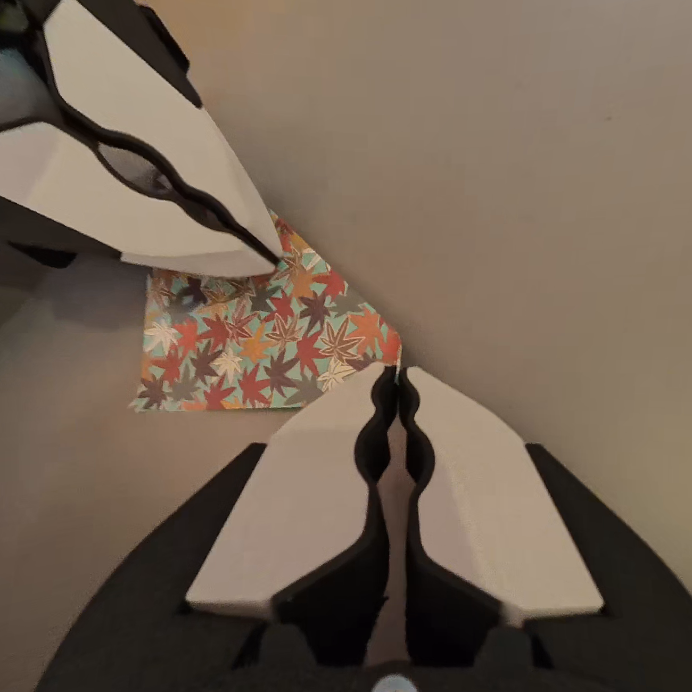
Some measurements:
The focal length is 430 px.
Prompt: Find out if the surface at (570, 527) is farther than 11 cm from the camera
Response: No.

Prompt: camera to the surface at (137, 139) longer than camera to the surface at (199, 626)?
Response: Yes.

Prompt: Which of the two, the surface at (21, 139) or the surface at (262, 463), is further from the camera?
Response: The surface at (21, 139).

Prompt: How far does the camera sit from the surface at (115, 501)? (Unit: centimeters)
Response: 19 cm.

